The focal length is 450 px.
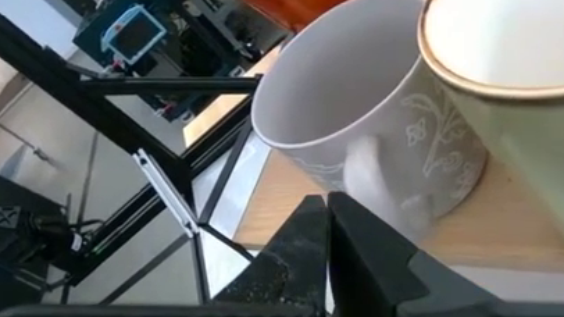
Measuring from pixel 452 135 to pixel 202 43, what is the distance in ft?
9.102

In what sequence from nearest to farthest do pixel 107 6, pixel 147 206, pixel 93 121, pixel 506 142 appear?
pixel 506 142, pixel 93 121, pixel 147 206, pixel 107 6

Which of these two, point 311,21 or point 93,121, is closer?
point 311,21

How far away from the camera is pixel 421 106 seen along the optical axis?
18.3cm

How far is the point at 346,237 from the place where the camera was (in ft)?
0.272

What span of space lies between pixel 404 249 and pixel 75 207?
3.422 meters

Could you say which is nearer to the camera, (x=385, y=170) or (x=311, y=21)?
(x=385, y=170)

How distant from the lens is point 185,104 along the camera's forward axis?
2.754 metres

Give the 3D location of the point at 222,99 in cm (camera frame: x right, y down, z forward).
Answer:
(-10.7, -10.7, 80.8)

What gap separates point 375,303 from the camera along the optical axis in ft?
0.225

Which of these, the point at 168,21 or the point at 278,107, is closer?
the point at 278,107

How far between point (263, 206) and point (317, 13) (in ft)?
0.473

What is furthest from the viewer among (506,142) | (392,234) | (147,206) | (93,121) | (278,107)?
(147,206)

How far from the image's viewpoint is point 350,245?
8.0cm

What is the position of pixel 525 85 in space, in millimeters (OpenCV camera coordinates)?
(59, -18, 108)

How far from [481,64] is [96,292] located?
8.545 feet

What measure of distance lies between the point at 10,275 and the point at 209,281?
267.8cm

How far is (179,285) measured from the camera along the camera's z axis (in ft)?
6.433

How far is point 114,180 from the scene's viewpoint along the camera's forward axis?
9.736 feet

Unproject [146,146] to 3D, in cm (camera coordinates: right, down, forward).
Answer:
(-20.0, -1.8, 66.3)

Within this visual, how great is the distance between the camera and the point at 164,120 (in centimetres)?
279.7

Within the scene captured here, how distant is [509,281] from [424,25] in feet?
0.472

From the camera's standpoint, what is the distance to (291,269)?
0.225ft
